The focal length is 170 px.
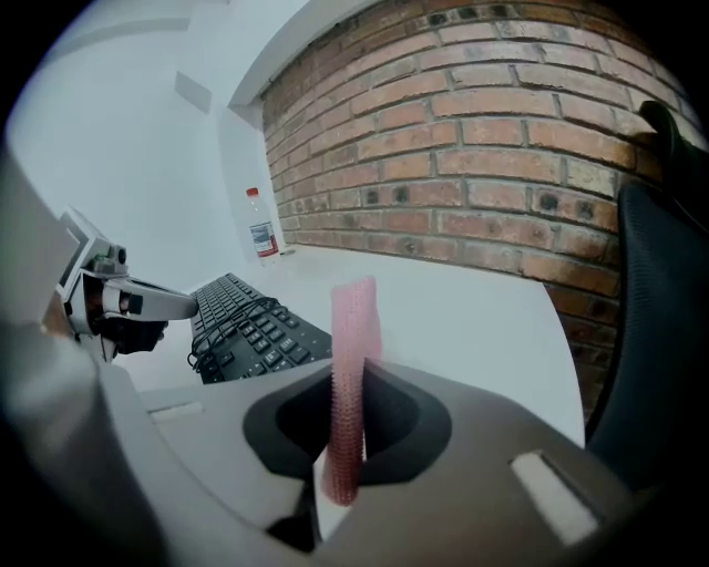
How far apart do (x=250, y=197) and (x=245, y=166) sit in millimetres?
342

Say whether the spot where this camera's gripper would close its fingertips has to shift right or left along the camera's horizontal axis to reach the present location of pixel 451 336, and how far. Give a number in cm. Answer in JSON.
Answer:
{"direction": "right", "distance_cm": 11.4}

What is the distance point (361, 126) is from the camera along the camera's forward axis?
322 millimetres

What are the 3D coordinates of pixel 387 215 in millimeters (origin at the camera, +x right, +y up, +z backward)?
(76, 152, -388)

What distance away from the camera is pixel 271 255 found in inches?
17.82

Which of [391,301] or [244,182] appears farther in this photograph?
[244,182]

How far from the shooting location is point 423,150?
0.27 meters

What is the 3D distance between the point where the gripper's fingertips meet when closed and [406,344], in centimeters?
8.8

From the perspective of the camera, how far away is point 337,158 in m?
0.40

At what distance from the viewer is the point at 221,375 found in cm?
12.1

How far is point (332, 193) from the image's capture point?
46.1 centimetres

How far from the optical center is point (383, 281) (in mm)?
303

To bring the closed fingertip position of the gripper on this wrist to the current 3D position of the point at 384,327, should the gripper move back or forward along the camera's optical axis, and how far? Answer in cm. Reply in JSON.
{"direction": "forward", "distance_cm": 9.1}

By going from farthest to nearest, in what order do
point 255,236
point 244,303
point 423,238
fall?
1. point 255,236
2. point 423,238
3. point 244,303

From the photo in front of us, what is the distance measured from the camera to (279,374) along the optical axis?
2.97 inches

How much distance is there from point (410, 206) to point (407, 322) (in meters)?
0.27

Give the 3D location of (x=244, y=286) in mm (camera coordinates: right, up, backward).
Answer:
(-220, -17, -295)

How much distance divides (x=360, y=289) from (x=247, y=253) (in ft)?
2.45

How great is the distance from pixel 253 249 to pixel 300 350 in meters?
0.69

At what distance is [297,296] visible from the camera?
29.1cm

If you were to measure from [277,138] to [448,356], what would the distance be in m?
0.82

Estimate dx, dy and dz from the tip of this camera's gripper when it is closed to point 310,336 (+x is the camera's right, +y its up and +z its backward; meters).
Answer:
(-0.039, -0.006, -0.055)

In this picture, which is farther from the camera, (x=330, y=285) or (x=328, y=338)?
(x=330, y=285)

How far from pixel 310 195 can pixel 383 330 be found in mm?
508

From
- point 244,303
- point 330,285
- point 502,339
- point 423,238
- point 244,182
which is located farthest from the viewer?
point 244,182

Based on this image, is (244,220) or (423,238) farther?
(244,220)

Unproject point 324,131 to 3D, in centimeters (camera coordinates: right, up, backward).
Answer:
(-9.1, 42.1, -38.5)
